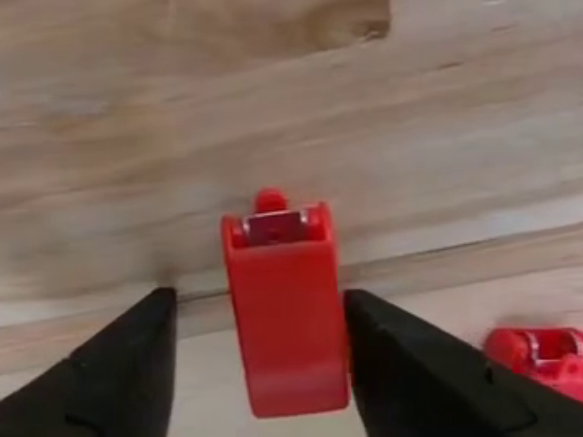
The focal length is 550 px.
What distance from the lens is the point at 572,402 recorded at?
6.8 cm

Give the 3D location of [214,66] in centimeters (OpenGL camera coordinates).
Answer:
(-1.1, 2.1, -7.6)

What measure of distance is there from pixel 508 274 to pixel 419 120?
45mm

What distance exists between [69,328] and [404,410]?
6.8 centimetres

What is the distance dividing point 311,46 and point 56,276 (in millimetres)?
62

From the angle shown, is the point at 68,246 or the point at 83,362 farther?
the point at 68,246

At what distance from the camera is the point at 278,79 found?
79mm

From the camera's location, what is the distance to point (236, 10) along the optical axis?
2.81 inches

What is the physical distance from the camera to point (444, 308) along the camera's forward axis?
0.396ft

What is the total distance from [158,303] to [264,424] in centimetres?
6.8

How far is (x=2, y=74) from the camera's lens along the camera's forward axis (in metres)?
0.07

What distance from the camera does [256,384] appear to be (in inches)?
3.48

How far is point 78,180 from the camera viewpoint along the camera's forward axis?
8.4 centimetres

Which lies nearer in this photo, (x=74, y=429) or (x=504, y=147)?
(x=74, y=429)

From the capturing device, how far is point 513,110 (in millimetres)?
89

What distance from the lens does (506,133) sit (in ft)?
0.30

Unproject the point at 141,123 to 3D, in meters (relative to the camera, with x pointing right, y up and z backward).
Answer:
(-0.022, 0.014, -0.080)

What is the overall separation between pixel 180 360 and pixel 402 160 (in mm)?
66

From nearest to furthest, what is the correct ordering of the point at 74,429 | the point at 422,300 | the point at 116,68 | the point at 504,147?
the point at 74,429 < the point at 116,68 < the point at 504,147 < the point at 422,300

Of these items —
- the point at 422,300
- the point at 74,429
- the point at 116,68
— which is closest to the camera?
the point at 74,429

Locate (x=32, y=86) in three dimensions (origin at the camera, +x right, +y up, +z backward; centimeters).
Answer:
(-3.7, 1.9, -7.3)

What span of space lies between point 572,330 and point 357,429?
0.198ft
